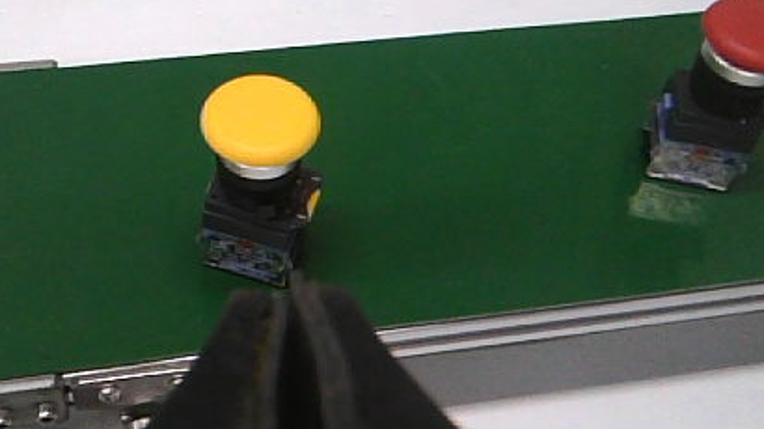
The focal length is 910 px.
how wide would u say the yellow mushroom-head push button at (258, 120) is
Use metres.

0.040

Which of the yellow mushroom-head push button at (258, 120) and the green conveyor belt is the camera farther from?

green conveyor belt

